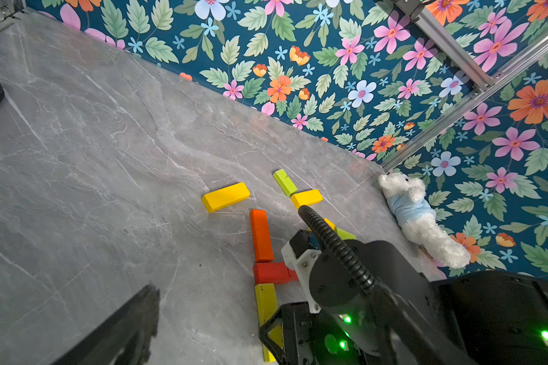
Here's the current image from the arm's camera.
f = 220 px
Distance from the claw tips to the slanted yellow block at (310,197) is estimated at 43.8 centimetres.
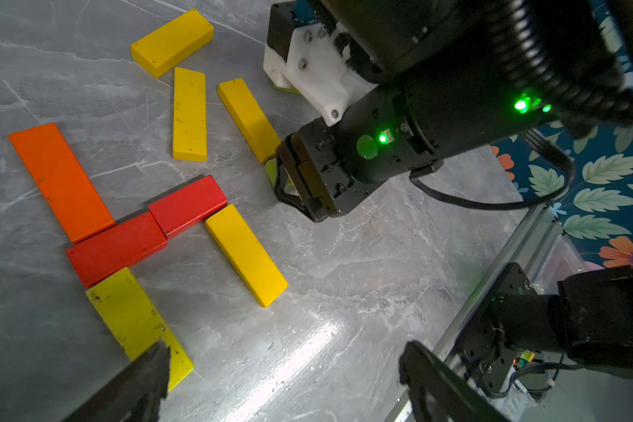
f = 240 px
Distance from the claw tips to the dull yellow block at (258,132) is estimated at 21.8 centimetres.
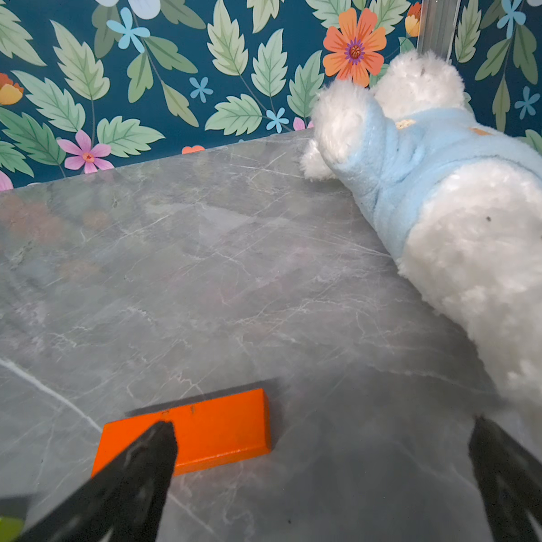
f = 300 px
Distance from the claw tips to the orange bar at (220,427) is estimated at 9.1 centimetres.
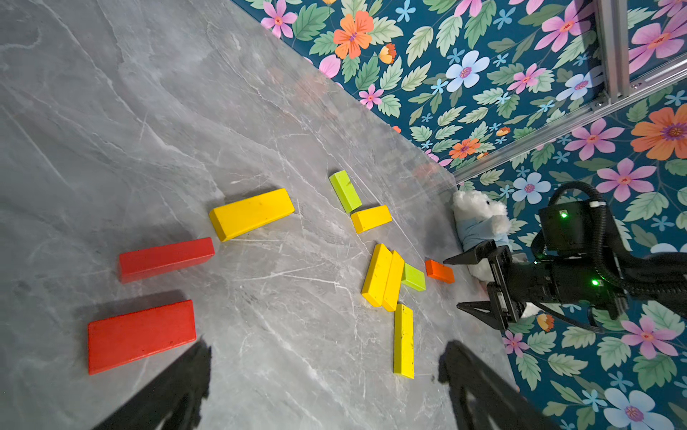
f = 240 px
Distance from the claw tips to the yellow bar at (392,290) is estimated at 29.3 centimetres.
